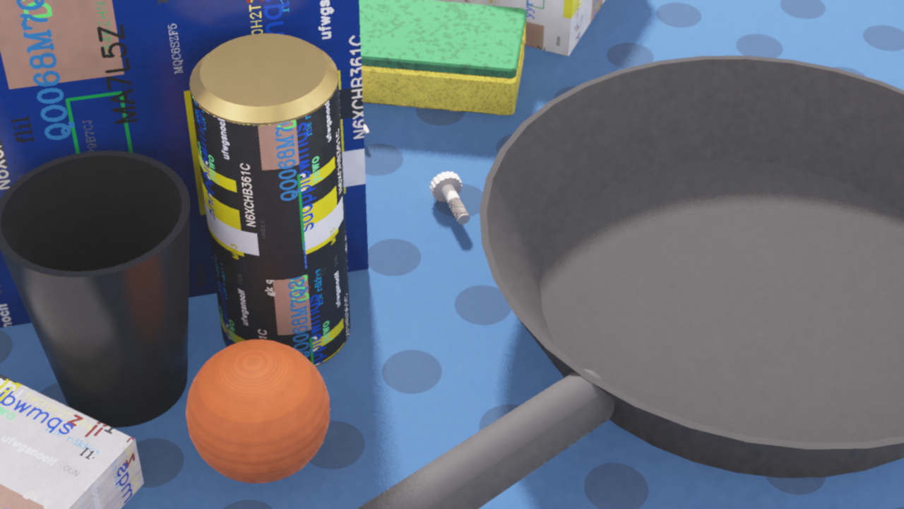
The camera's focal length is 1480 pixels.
<question>Depth reading at the sponge at pixel (441, 55)? Tell me briefly.</question>
<answer>28.3 inches, roughly.</answer>
<question>Depth reading at the can at pixel (275, 191)? Tell me briefly.</question>
<answer>21.0 inches, roughly.</answer>
<question>Depth reading at the cup at pixel (113, 311)? Tell me briefly.</question>
<answer>20.8 inches, roughly.</answer>
<question>Depth reading at the ball at pixel (258, 411)? Tell me briefly.</question>
<answer>20.7 inches, roughly.</answer>
<question>Depth reading at the point at (42, 443)? Tell me briefly.</question>
<answer>21.2 inches, roughly.</answer>
<question>Depth reading at the point at (770, 349)? Tell me briefly.</question>
<answer>24.0 inches, roughly.</answer>
